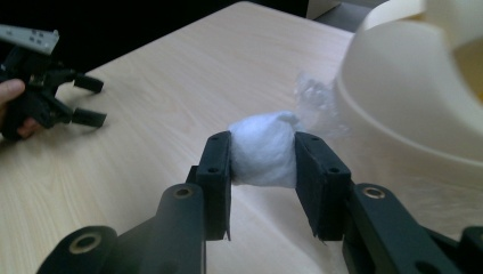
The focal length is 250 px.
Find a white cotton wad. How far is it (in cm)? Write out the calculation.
Location: (263, 164)
Edge pixels: (265, 114), (265, 185)
Apparent span = 185 - 114 = 71 px
Physical span ≈ 2.9 cm
Distance = focal length · physical span / apparent span = 250 · 2.9 / 71 = 10.2 cm
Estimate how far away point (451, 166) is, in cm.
11.2
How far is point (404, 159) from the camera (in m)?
0.125
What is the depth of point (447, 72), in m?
0.103
